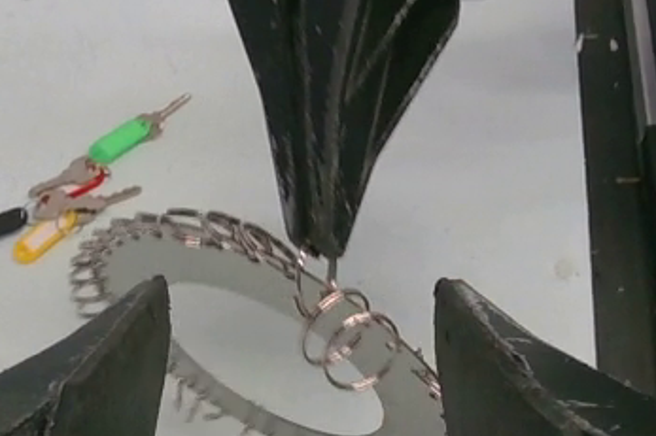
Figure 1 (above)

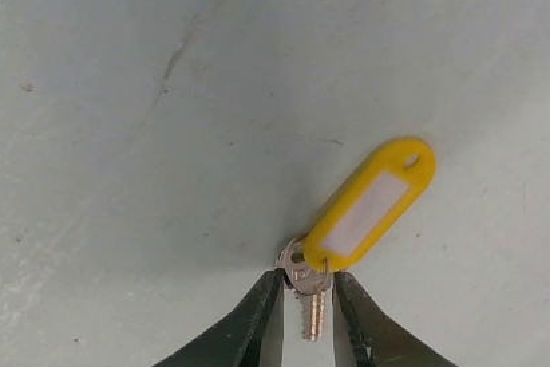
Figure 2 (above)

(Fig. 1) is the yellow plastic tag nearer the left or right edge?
left
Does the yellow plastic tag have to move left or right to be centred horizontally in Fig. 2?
left
